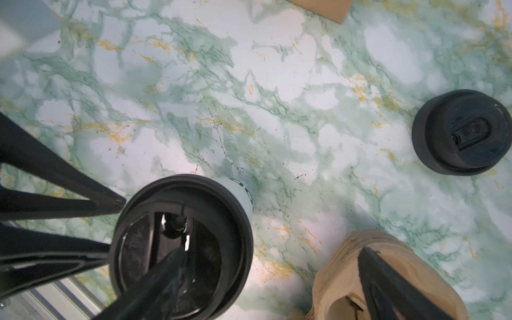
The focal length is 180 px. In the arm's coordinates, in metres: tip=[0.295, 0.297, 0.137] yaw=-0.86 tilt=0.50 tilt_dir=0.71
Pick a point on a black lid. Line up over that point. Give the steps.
Black lid: at (463, 122)
Going straight down, the gripper lands at: (266, 204)
Gap right in the picture ≈ 0.209 m
Gap up in the picture ≈ 0.089 m
Picture right, in the arm's axes = (cos(yaw), sin(yaw)) = (cos(-0.86), sin(-0.86)) = (0.652, -0.758)
Picture up, in the arm's axes = (-sin(yaw), cos(yaw)) = (0.758, 0.652)
Move = gap right · picture right + gap up · picture up = 0.209 · (0.652, -0.758) + 0.089 · (0.758, 0.652) = (0.204, -0.100) m
Target = tip + move = (0.295, 0.297) + (0.204, -0.100) = (0.499, 0.197) m
Distance to move = √(0.204² + (-0.100)²) = 0.227 m
Lined up to begin with (within 0.02 m)? 0.227 ≥ 0.02, so no
